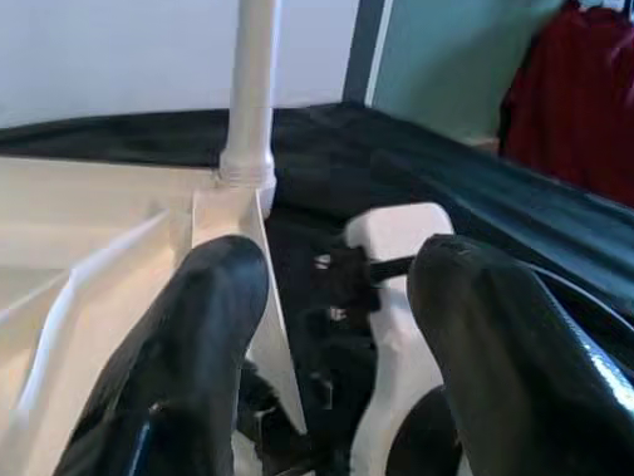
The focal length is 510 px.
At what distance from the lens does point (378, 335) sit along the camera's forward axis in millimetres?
190

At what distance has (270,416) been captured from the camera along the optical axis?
0.227m

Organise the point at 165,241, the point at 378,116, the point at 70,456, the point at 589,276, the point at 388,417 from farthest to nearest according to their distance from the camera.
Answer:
the point at 378,116, the point at 589,276, the point at 165,241, the point at 388,417, the point at 70,456

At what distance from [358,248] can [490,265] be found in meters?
0.117

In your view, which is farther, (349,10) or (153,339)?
(349,10)

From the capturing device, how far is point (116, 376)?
6.3cm

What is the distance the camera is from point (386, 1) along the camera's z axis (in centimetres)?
87.2

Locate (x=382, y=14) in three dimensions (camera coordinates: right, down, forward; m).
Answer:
(0.113, -0.386, 0.878)

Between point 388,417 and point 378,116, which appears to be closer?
point 388,417

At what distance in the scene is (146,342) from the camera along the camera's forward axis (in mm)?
65

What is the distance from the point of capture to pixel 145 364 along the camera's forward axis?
0.062 metres

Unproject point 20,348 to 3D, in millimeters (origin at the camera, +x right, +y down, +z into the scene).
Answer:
(-157, 58, 264)

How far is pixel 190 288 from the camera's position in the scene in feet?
0.244

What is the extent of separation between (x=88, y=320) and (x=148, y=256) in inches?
3.10

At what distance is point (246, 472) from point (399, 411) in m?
0.085

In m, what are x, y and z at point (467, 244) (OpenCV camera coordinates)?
(0.026, 0.001, 0.090)

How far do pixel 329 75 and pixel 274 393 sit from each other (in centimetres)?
74.1

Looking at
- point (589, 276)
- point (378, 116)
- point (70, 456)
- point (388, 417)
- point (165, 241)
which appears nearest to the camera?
point (70, 456)

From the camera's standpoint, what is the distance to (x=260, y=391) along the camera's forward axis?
0.234 m

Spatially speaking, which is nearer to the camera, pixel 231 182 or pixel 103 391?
pixel 103 391

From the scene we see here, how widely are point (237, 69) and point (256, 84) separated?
0.018 m

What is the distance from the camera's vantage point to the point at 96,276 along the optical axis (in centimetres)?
31.7

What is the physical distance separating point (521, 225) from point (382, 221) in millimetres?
451
